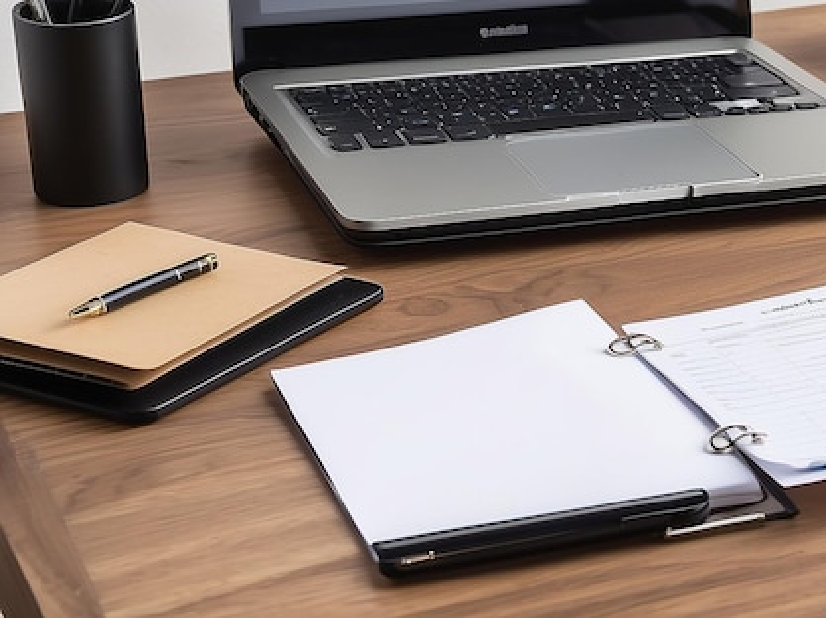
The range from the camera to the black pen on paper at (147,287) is 1.1m.
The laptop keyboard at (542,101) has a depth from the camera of 1.3m.
